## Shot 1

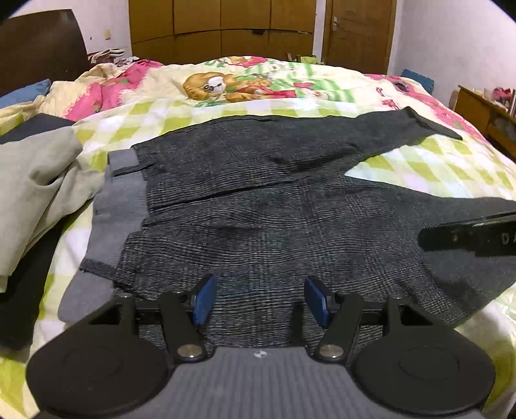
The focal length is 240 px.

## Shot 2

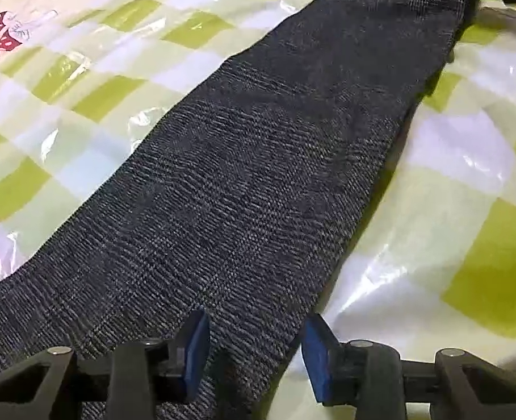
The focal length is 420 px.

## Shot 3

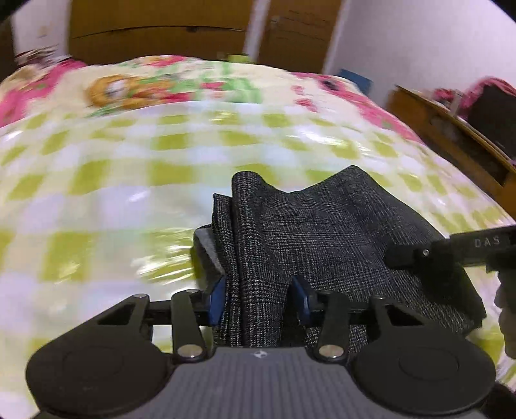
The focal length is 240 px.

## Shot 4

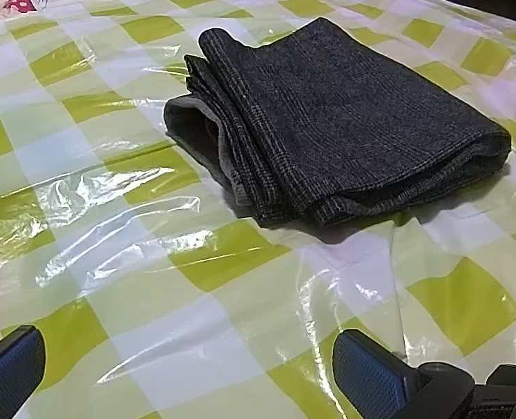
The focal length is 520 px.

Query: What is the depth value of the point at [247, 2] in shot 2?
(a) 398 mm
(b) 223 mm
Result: a
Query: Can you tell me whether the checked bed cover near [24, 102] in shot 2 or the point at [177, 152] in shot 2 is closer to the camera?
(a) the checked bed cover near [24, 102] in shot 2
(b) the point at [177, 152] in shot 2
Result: b
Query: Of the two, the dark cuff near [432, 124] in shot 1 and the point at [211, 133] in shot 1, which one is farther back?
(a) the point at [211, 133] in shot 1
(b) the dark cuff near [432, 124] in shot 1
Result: b
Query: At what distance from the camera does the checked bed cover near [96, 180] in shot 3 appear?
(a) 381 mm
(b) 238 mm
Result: b
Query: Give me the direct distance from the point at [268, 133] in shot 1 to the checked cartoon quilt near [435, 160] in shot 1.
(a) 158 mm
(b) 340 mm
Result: b
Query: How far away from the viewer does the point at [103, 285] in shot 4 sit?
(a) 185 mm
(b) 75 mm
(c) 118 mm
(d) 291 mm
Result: d
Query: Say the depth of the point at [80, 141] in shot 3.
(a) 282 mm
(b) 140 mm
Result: a
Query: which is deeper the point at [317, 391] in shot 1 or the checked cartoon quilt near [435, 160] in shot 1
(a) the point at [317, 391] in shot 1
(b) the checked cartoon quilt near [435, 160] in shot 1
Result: b
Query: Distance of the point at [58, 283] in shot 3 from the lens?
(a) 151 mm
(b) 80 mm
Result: a
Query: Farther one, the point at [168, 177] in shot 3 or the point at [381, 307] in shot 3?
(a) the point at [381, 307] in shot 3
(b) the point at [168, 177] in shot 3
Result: b
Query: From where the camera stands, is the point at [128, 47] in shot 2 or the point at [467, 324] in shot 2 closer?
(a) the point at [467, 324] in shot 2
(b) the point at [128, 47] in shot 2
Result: a
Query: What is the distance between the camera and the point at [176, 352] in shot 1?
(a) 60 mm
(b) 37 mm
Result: a
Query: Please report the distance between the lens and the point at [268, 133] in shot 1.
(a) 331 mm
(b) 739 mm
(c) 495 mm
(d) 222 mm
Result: a
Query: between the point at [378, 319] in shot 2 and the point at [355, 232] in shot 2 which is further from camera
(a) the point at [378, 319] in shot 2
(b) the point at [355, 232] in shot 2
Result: b
